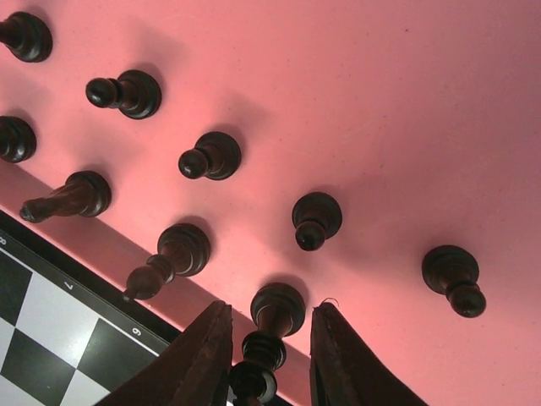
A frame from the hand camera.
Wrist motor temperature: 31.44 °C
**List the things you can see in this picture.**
Dark chess pieces, part of a chessboard, gripper fingers, pink surface

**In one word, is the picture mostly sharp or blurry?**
Sharp

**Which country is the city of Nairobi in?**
Kenya

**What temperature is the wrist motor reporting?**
31.44 °C

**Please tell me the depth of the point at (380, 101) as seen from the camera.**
95mm

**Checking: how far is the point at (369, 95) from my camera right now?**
95mm

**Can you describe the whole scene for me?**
Several dark chess pieces stand on a pink surface, seen from above. Part of a black and white checkered board shows in the lower left corner. Two dark gripper fingers reach in from the bottom edge, close to one of the taller pieces.

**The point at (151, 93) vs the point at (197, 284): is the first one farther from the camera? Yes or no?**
no

